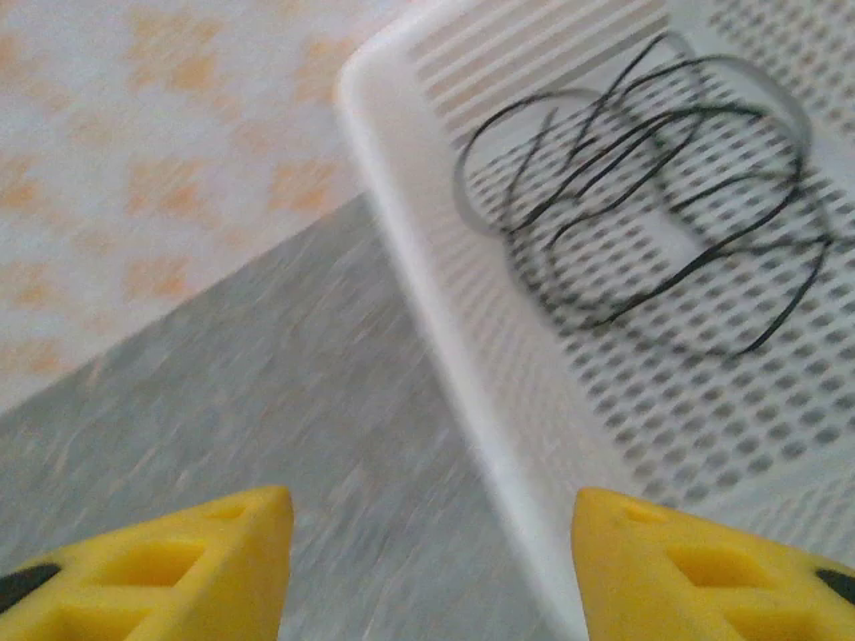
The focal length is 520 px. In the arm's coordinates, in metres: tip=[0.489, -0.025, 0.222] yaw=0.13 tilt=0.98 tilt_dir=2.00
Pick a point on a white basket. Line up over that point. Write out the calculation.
White basket: pixel (746, 448)
Going straight down, the gripper lands at: (550, 540)
Error right in the image ~ 0.077 m
Error up in the image ~ 0.043 m
Image right, in the arm's axes = (cos(yaw), sin(yaw)) = (cos(0.13), sin(0.13)) = (0.992, 0.130)
Image up, in the arm's axes = (-sin(yaw), cos(yaw)) = (-0.130, 0.992)
Move = error right * image right + error up * image up = 0.077 * (0.992, 0.130) + 0.043 * (-0.130, 0.992) = (0.071, 0.053) m
Goal = tip + move = (0.489, -0.025) + (0.071, 0.053) = (0.560, 0.028) m
Length of the move = sqrt(0.071**2 + 0.053**2) = 0.089 m
Lined up before moving (within 0.02 m)? 0.089 >= 0.02, so no
